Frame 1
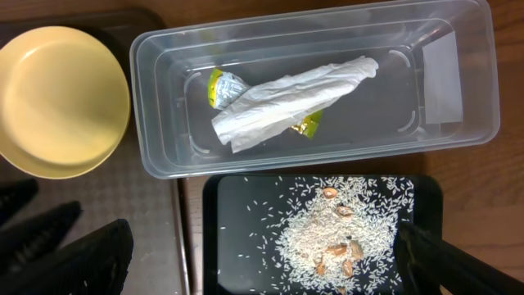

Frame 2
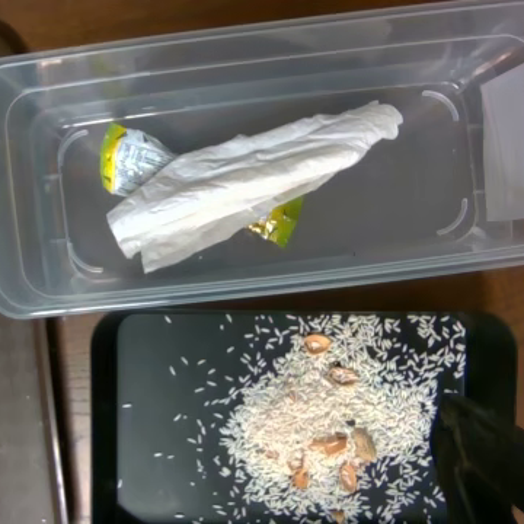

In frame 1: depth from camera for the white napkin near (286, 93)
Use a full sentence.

The camera is separated from the white napkin near (286, 93) by 0.30 m.

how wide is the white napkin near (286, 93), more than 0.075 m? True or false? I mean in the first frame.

False

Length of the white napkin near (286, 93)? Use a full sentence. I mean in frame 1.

A ruler laid along the white napkin near (286, 93) would read about 0.20 m.

